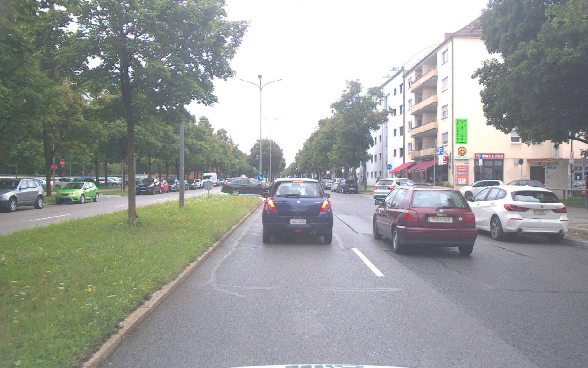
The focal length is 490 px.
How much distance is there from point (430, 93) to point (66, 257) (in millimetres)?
55439

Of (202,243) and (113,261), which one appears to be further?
(202,243)

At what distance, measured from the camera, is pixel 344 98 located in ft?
181

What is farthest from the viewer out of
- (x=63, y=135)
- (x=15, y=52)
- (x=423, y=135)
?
(x=423, y=135)

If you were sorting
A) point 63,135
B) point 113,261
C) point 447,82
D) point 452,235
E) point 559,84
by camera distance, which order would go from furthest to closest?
1. point 447,82
2. point 63,135
3. point 559,84
4. point 452,235
5. point 113,261

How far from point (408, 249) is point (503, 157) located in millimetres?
43516

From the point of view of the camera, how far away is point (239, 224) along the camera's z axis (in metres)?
15.4

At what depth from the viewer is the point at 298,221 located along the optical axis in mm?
11184

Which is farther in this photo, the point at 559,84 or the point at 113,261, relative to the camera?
the point at 559,84

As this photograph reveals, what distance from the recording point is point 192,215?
16700 mm

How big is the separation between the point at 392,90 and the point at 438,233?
68.5m

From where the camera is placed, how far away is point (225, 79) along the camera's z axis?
13.8 m

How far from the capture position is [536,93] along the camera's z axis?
2246cm

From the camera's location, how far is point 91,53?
37.0 feet

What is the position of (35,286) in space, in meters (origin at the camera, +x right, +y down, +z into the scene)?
(-3.26, 1.24, 6.12)

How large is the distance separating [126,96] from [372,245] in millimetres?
7289

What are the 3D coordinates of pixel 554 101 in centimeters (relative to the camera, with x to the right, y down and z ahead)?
(1057, -313, 2048)

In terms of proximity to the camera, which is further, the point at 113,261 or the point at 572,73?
the point at 572,73

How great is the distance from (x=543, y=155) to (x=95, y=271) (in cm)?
5083

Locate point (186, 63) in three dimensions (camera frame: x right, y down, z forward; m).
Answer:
(-2.66, -2.62, 11.64)

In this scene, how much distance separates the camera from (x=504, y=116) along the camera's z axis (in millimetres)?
28666

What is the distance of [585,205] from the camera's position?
77.1 feet

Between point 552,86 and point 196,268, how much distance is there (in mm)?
16599
